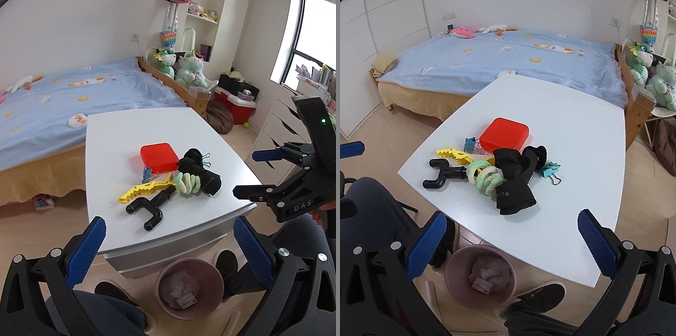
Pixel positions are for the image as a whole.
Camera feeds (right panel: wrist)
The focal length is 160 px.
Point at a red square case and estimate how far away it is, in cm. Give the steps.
Pixel: (504, 134)
Endpoints: (483, 131), (524, 143)
Apparent span = √((524 - 483)² + (143 - 131)²) = 43 px
Real span ≈ 6.6 cm
Distance from the camera = focal length × real span / apparent span = 160 × 6.6 / 43 = 24.6 cm
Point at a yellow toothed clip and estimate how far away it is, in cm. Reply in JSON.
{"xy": [453, 155], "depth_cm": 23.7}
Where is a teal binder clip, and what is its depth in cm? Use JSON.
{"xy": [548, 171], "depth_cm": 21.1}
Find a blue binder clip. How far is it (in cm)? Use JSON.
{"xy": [471, 144], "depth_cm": 23.3}
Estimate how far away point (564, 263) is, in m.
0.152
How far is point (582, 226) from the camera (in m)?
0.098
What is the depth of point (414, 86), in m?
0.678
